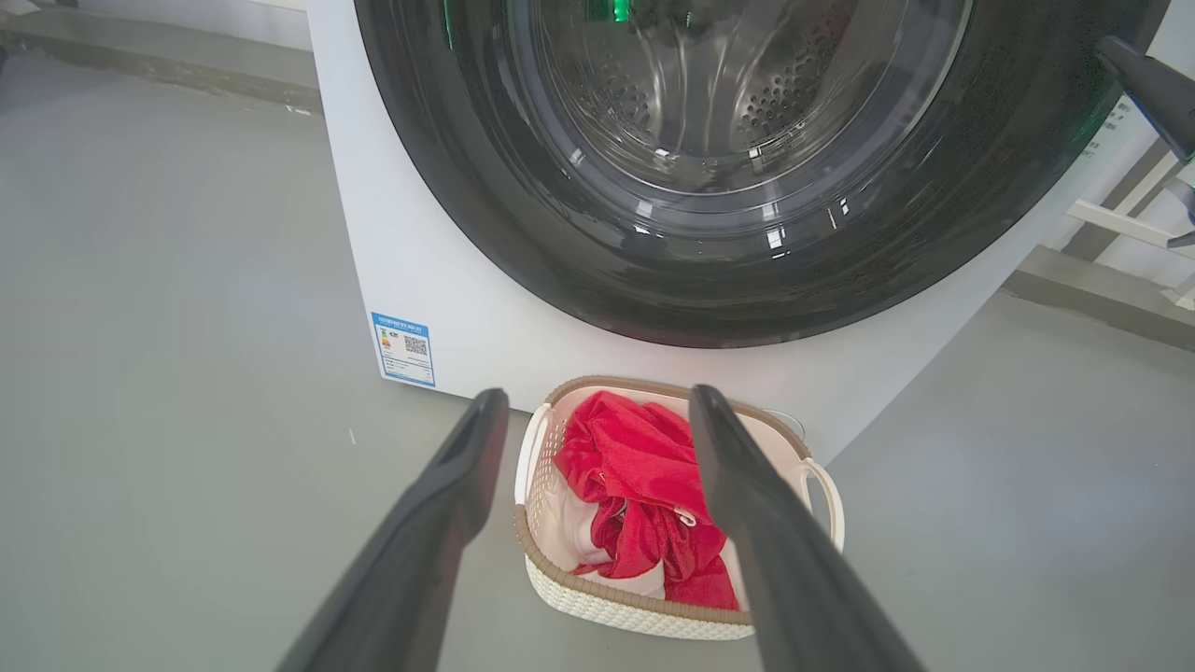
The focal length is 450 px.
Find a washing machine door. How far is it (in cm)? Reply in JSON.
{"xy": [486, 187], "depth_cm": 34.9}
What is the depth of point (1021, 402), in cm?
81.8
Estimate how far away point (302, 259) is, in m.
0.74
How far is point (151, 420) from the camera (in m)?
0.51
